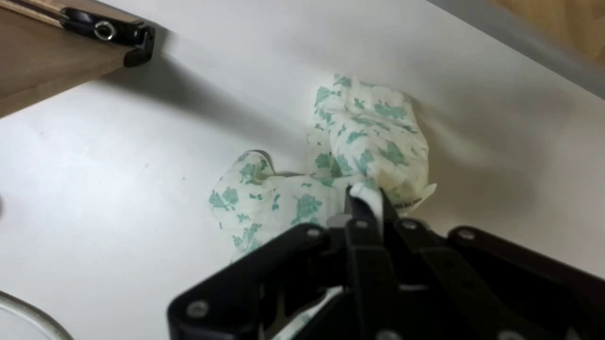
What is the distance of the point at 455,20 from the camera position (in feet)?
1.006

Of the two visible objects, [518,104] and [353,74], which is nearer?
[353,74]

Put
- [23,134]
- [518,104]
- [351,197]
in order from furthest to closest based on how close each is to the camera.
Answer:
[518,104]
[23,134]
[351,197]

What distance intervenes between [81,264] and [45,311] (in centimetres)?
4.9

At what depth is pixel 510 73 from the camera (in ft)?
1.052

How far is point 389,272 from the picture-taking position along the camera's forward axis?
0.094 meters

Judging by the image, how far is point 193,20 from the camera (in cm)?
27.5

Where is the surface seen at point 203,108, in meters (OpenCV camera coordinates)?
(-0.083, -0.052, 0.284)

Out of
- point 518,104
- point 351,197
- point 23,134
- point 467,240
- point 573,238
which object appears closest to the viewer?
point 467,240

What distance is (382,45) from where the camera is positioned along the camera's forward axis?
0.986 feet

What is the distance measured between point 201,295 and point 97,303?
259 mm

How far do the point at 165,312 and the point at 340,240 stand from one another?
24.0 cm

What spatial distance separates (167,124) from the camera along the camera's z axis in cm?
28.1

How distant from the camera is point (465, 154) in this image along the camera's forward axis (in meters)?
0.327

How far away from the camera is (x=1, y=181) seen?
266 mm

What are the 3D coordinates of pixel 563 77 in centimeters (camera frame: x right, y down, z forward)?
(24.6, -9.0, 32.9)

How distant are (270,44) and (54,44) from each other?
0.488 feet

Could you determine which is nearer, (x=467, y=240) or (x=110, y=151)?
(x=467, y=240)

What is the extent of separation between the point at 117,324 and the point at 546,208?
0.416 meters

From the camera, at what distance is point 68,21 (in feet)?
0.730

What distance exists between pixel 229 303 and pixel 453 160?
290mm

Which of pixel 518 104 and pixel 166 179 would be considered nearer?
pixel 166 179

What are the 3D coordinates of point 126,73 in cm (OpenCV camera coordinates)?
(-13.9, -7.7, 27.1)
